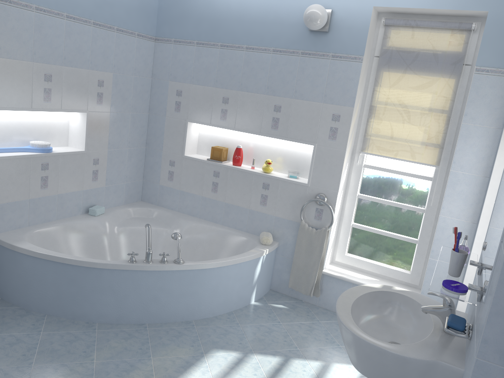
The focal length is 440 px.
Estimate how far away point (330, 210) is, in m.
3.527
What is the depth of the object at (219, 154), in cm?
405.1
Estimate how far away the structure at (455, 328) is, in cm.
161.7
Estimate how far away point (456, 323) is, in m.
1.605
